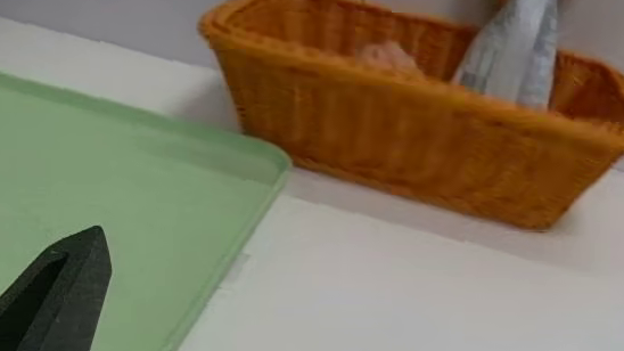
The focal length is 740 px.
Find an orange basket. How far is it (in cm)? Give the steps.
Location: (402, 132)
Edge pixels: (214, 51), (617, 160)
Size in the image = √((617 - 214)² + (160 - 51)²) = 417 px
Real size ≈ 25.4 cm
Depth = focal length · real size / size in the image = 740 · 25.4 / 417 = 45.1 cm
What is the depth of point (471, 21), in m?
0.597
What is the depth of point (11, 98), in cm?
51.1
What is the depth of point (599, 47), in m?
0.588
